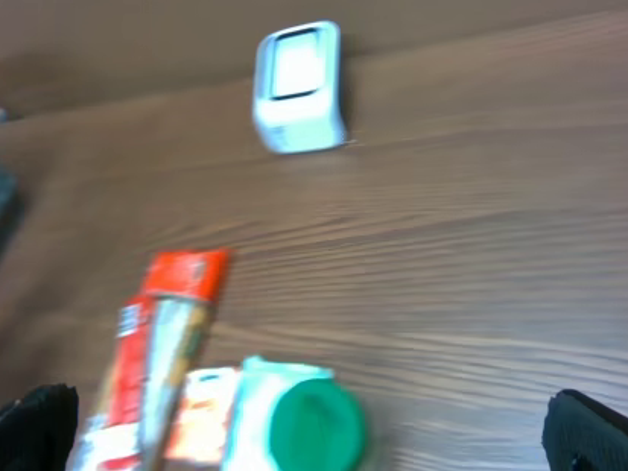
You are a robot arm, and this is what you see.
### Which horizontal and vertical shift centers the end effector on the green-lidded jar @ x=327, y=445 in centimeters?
Right 0.9 cm, down 17.3 cm

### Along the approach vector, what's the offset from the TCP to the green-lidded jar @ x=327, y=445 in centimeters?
14.8 cm

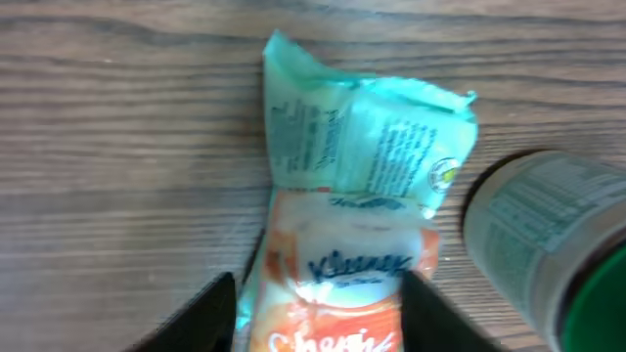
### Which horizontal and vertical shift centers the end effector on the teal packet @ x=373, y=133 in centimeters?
Right 1.9 cm, up 4.1 cm

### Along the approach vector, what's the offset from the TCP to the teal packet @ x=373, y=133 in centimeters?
2.3 cm

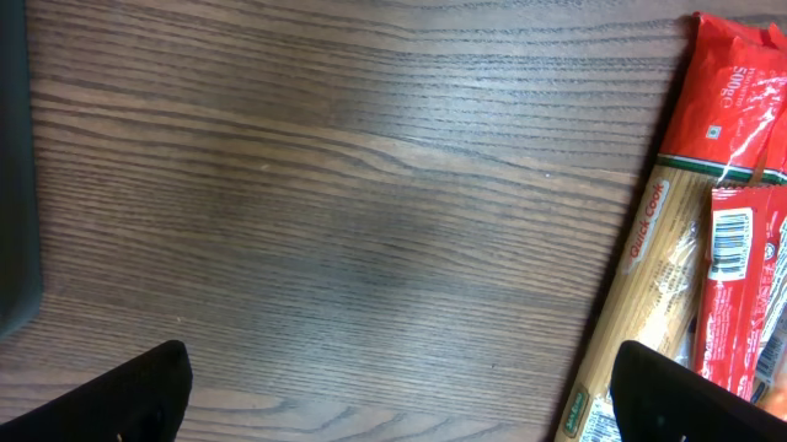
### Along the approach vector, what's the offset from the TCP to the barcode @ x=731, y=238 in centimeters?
8.2 cm

